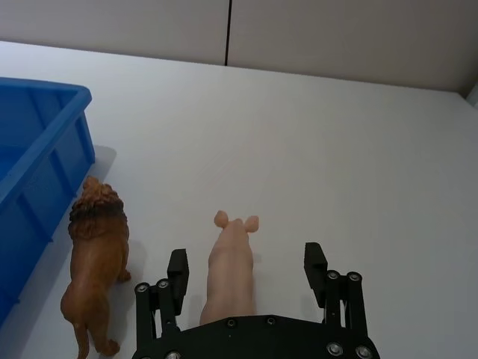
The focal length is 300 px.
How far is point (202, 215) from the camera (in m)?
0.269
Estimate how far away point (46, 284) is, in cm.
20.4
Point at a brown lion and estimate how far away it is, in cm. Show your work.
Pixel: (98, 231)
Endpoints: (91, 336), (105, 184)
Size in the image = √((105 − 91)² + (336 − 184)²) = 153 px
True size ≈ 8.5 cm
Depth = focal length × true size / size in the image = 300 × 8.5 / 153 = 16.7 cm
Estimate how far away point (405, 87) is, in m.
0.501
